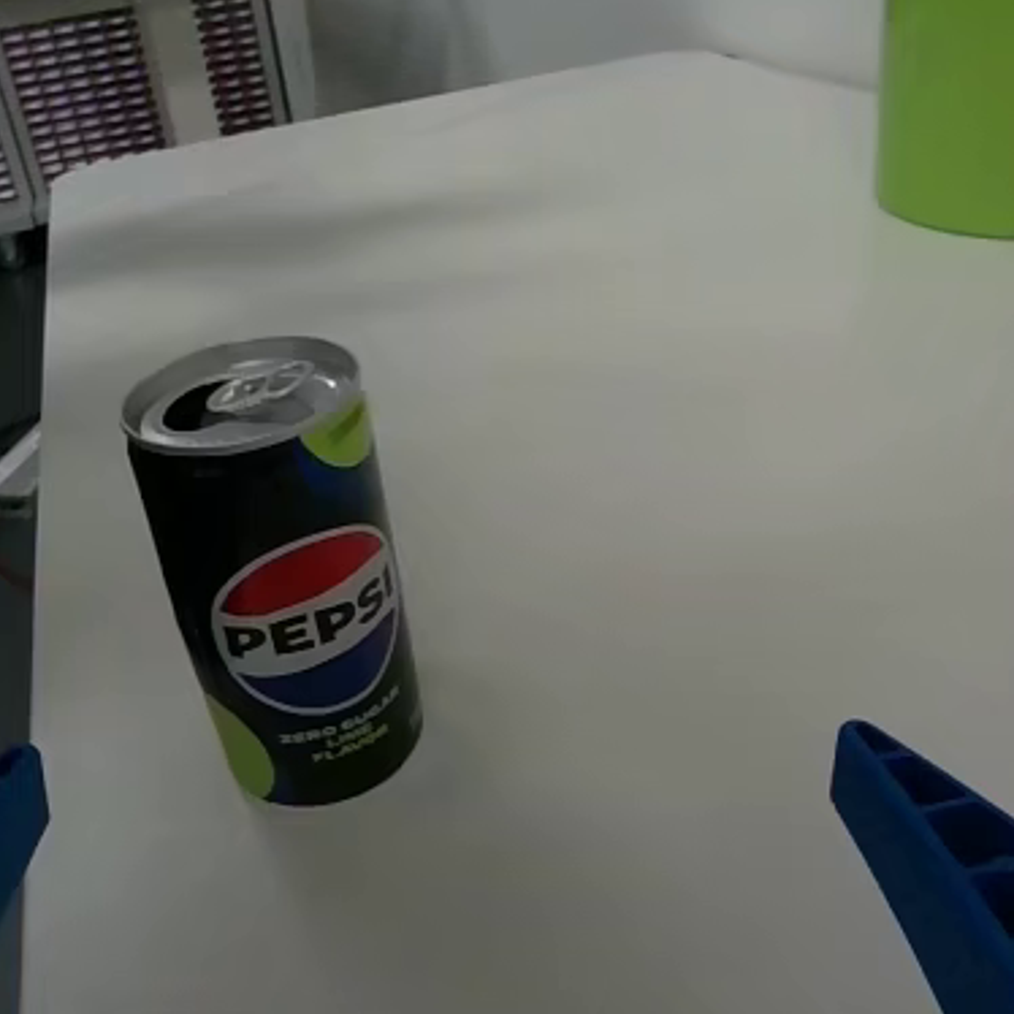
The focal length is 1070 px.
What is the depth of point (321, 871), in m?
0.240
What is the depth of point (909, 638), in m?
0.282
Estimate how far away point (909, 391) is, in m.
0.395
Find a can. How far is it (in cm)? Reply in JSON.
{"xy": [267, 513], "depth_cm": 21.4}
